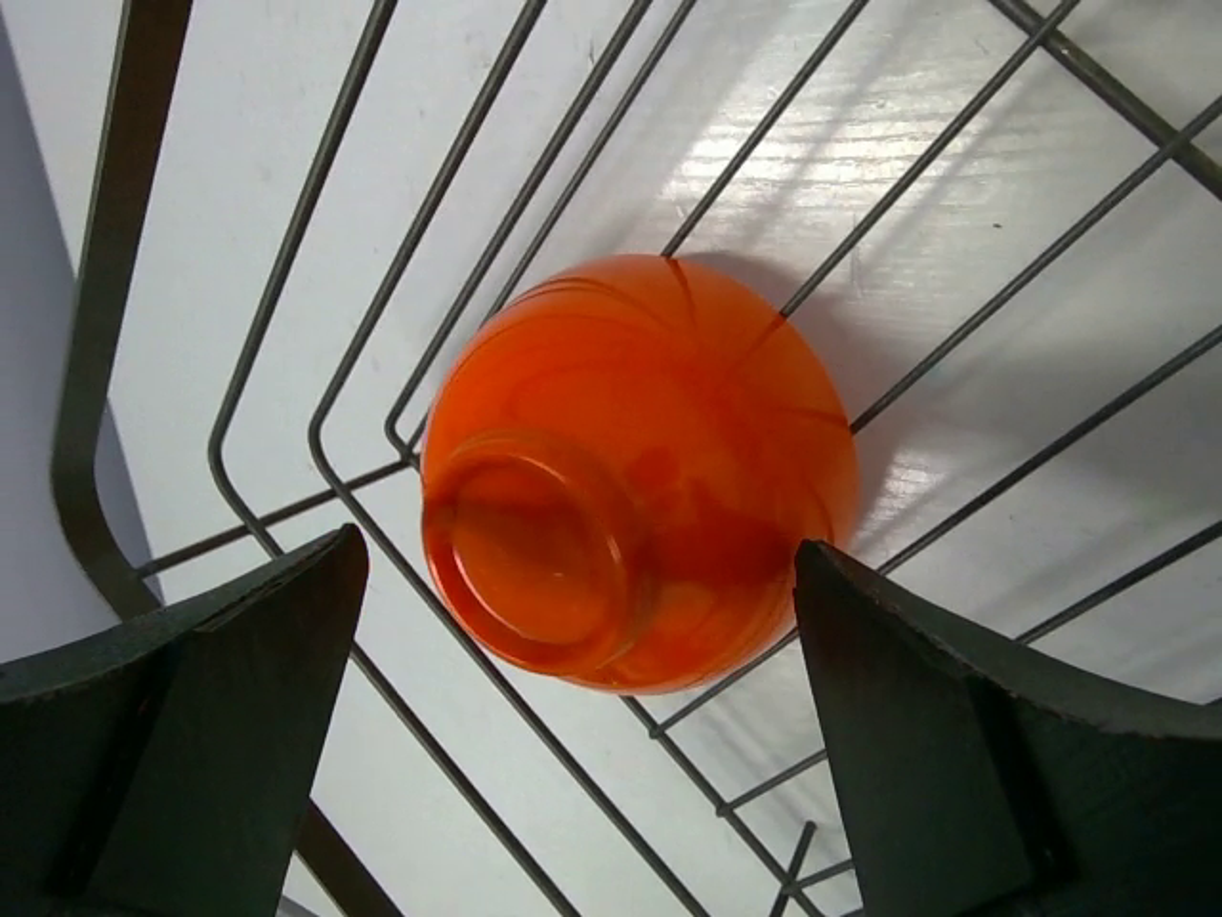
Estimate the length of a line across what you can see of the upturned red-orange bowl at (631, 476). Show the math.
True size: about 10.1 cm
Edges: (508, 660), (757, 294)
Apparent size = sqrt((757 - 508)^2 + (660 - 294)^2) = 443 px
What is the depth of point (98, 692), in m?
0.073
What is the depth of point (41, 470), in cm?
39.2
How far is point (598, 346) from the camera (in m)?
0.149
